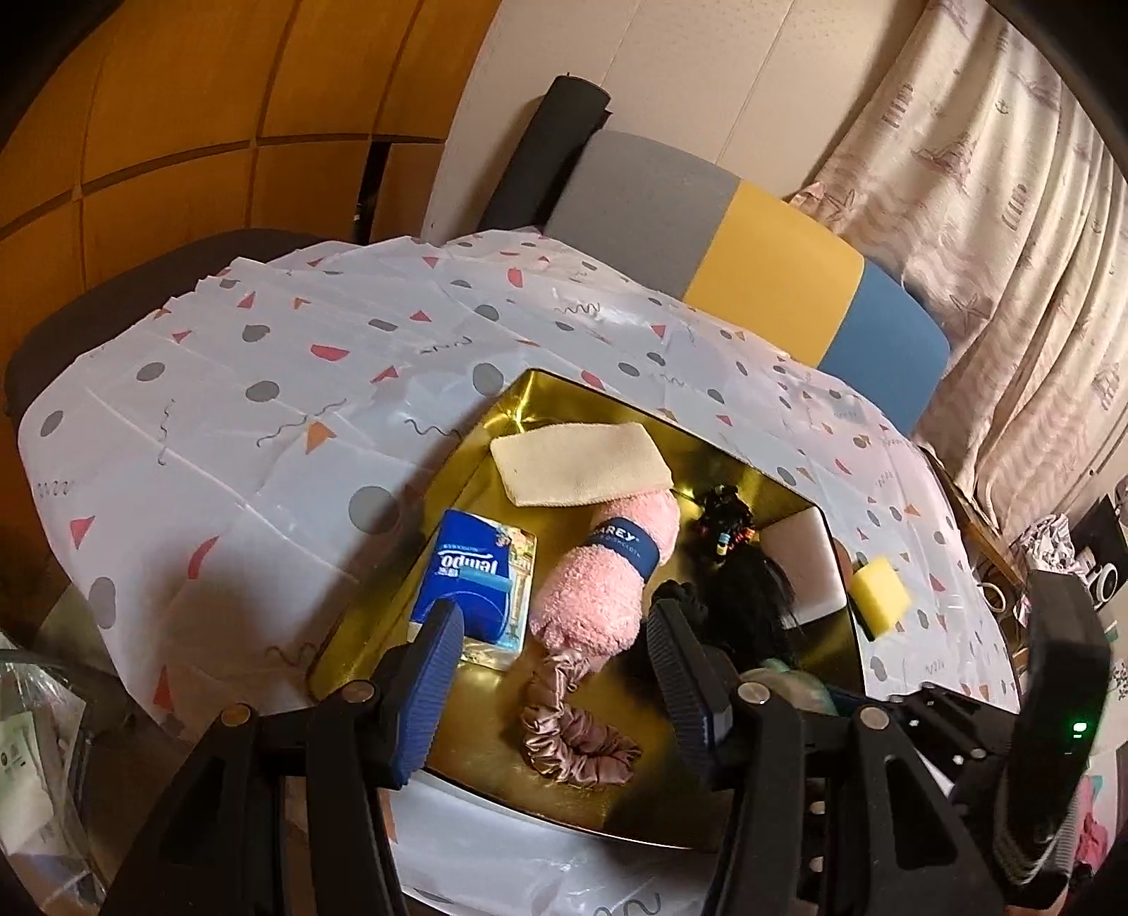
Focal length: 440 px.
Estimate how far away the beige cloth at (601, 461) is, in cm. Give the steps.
True size ≈ 10.6 cm
Opposite edges: (498, 470), (661, 457)
Size in pixels = sqrt((661 - 498)^2 + (470 - 457)^2) = 164 px
Distance from the camera = focal length * true size / size in pixels = 440 * 10.6 / 164 = 28.4 cm
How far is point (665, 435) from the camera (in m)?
0.33
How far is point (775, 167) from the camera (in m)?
0.85
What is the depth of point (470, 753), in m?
0.17
